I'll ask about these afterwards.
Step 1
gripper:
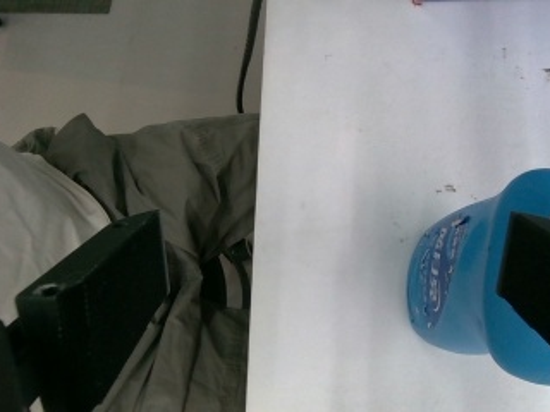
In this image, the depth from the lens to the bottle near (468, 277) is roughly 0.166 m.
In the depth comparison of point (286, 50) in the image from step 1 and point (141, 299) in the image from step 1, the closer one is point (141, 299) in the image from step 1.
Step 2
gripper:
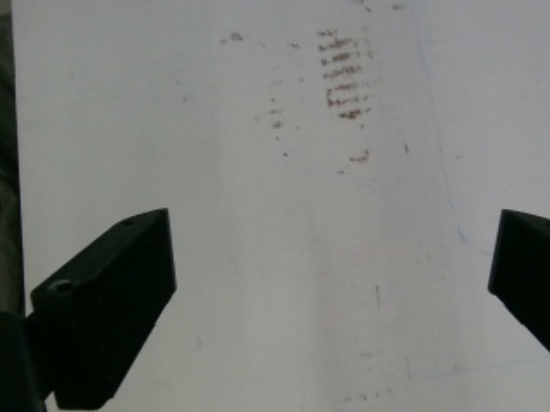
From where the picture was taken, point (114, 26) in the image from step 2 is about 0.284 m away.
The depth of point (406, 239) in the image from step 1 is 0.299 m.
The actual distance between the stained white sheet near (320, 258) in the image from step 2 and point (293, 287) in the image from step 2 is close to 0.028 m.
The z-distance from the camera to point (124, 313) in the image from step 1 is 0.075 m.
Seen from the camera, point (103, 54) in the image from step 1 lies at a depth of 1.209 m.
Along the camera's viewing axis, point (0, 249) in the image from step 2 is 0.381 m out.
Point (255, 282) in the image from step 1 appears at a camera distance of 0.308 m.
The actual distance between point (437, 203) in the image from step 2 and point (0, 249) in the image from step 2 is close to 0.406 m.
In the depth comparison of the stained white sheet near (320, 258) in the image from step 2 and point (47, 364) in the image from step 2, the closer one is point (47, 364) in the image from step 2.
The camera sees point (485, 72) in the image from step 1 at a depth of 0.325 m.
